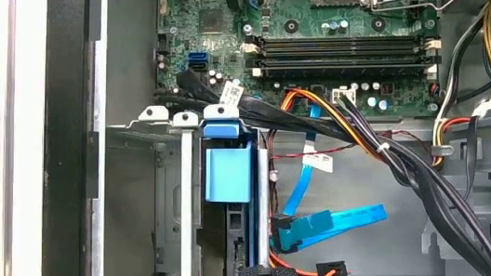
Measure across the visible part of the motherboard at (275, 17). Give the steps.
Actual span ≈ 24.3 cm
Edge pixels: (158, 17), (437, 17)
Apparent span = 437 − 158 = 279 px
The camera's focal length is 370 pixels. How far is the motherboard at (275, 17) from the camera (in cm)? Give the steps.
Depth = focal length × actual span / apparent span = 370 × 24.3 / 279 = 32.2 cm
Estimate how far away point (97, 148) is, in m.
0.176
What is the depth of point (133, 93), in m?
0.259
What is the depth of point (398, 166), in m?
0.253
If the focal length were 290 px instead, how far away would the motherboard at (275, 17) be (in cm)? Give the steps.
Depth = focal length × actual span / apparent span = 290 × 24.3 / 279 = 25.3 cm
